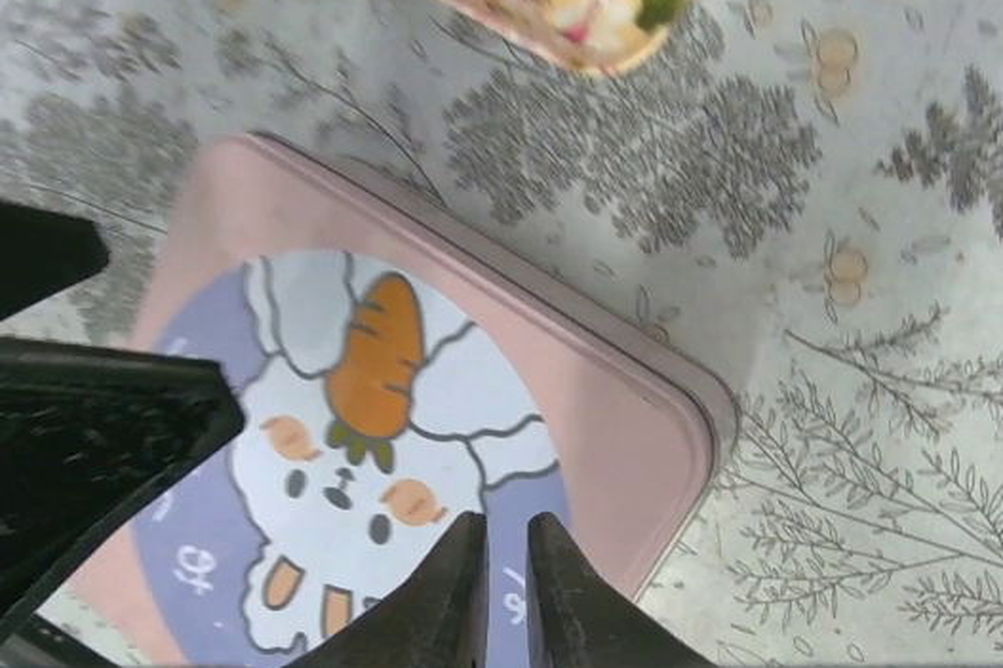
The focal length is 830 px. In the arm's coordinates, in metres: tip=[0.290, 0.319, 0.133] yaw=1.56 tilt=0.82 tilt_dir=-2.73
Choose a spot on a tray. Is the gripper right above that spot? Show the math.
Tray: at (444, 396)
Spot straight below the gripper: (616, 464)
Error right in the image ≈ -0.050 m
Error up in the image ≈ 0.016 m
Image right, in the arm's axes = (cos(yaw), sin(yaw)) = (cos(1.56), sin(1.56)) = (0.011, 1.000)
Image up, in the arm's axes = (-sin(yaw), cos(yaw)) = (-1.000, 0.011)
Move = error right × image right + error up × image up = -0.050 × (0.011, 1.000) + 0.016 × (-1.000, 0.011) = (-0.017, -0.050) m
Goal = tip + move = (0.290, 0.319) + (-0.017, -0.050) = (0.273, 0.269) m
Distance to move = √((-0.017)² + (-0.050)²) = 0.053 m
Lined up (within 0.02 m)? 0.053 ≥ 0.02, so no
